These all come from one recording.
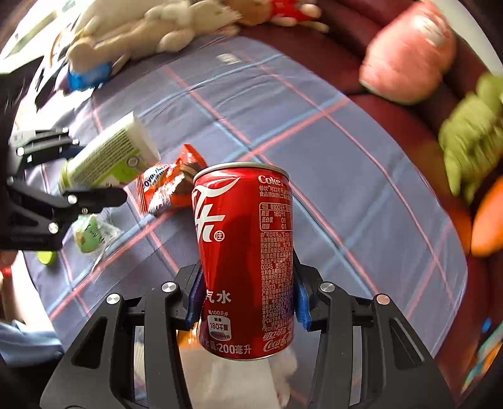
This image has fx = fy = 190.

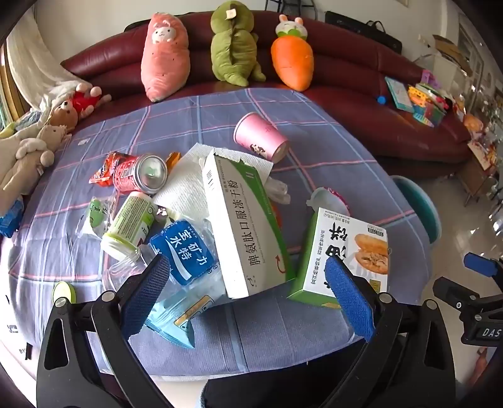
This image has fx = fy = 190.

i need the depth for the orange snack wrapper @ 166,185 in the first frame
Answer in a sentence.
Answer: The orange snack wrapper @ 166,185 in the first frame appears at a camera distance of 17.0 cm.
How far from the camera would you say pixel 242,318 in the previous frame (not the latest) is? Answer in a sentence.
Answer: Relative to the camera, pixel 242,318 in the previous frame (not the latest) sits at a depth of 7.0 cm.
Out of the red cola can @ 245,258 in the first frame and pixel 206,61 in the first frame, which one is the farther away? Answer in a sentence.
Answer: From the camera's viewpoint, the farther of the red cola can @ 245,258 in the first frame and pixel 206,61 in the first frame is pixel 206,61 in the first frame.
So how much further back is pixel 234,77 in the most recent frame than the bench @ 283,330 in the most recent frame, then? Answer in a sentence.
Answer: How much farther pixel 234,77 in the most recent frame is than the bench @ 283,330 in the most recent frame from the camera: 55.0 cm.
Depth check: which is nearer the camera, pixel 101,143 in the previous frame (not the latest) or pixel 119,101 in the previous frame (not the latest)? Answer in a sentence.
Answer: Of pixel 101,143 in the previous frame (not the latest) and pixel 119,101 in the previous frame (not the latest), nearest the camera position is pixel 101,143 in the previous frame (not the latest).
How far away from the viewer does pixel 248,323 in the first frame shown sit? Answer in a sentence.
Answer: Pixel 248,323 in the first frame shown lies at roughly 7.0 cm from the camera.
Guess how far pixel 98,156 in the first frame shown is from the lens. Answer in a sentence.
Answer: The z-distance from the camera to pixel 98,156 in the first frame shown is 10.2 cm.
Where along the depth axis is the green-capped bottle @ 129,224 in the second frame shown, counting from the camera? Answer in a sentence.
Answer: The green-capped bottle @ 129,224 in the second frame shown is at a depth of 20.2 cm.
